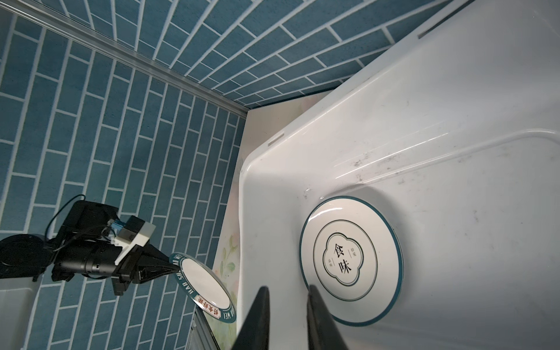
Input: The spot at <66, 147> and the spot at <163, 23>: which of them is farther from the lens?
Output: The spot at <66, 147>, it's more distant.
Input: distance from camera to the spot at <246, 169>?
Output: Approximately 33.6 centimetres.
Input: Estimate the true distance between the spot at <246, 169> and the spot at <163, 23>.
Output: 31.4 centimetres
